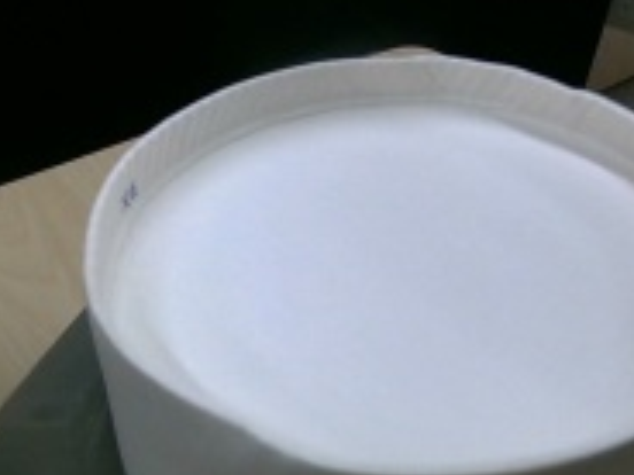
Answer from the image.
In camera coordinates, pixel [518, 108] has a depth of 8.8 cm.
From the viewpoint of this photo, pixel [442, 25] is 110.2 cm away.
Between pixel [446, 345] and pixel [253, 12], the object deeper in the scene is pixel [253, 12].
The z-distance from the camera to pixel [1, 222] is 44.4 cm.
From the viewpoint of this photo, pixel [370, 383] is 6.1 cm away.
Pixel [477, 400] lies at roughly 5.9 cm from the camera.
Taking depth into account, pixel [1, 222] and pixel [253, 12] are 53.2 cm apart.
